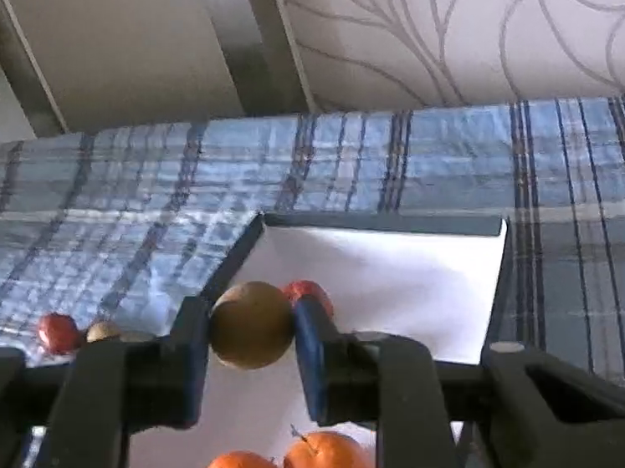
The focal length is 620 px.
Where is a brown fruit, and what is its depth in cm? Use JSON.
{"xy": [253, 315], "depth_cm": 13.2}
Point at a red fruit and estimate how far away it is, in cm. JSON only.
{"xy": [58, 330], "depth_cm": 41.3}
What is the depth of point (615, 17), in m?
0.533
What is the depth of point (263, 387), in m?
0.342
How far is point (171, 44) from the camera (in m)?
0.694
